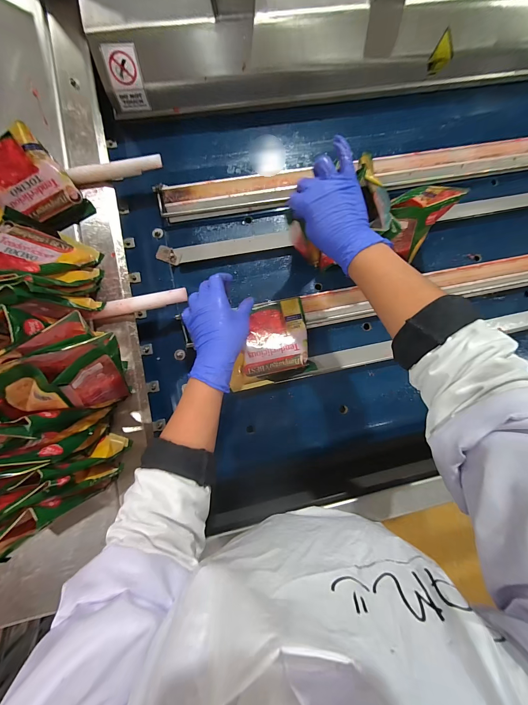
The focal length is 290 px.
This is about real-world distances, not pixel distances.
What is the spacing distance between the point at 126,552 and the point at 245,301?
0.308 m

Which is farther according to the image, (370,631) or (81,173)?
(81,173)

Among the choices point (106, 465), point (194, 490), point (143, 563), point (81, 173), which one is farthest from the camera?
point (81, 173)

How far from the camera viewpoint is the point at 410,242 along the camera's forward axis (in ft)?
1.530

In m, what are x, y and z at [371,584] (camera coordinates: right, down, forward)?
(0.070, 0.151, 0.187)

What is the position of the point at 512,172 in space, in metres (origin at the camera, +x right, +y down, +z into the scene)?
(0.499, -0.361, 0.554)

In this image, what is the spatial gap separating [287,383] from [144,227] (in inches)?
14.51

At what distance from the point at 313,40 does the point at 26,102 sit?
19.76 inches

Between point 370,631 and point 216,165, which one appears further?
point 216,165

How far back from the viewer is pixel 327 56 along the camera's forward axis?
499 millimetres

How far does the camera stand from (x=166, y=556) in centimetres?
26.9

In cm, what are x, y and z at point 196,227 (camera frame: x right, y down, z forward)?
(-12.0, -22.5, 51.8)

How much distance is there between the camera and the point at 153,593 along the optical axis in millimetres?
236

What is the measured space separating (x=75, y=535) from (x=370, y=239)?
562 millimetres

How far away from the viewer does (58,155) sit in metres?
0.487

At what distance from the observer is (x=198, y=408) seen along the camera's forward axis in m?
0.333

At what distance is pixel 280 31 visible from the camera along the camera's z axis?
46.9cm

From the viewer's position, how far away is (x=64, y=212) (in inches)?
18.38

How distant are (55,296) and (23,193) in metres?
0.205

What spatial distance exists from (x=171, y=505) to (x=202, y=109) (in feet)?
2.114

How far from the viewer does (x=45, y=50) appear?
1.692ft

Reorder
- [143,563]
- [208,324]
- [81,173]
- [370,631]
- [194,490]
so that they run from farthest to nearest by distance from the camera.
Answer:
[81,173] > [208,324] > [194,490] > [143,563] > [370,631]
